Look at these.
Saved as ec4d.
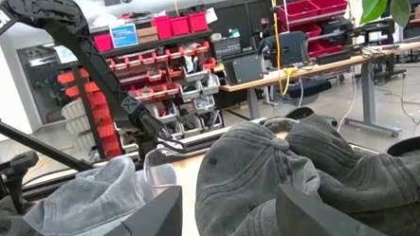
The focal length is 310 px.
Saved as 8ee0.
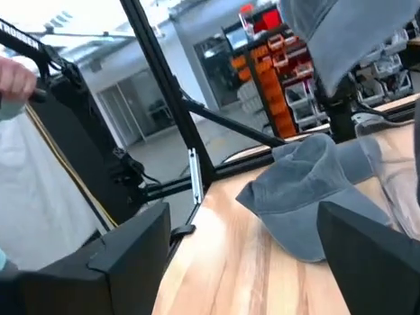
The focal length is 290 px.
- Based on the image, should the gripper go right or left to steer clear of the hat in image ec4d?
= right
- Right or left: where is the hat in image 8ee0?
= right
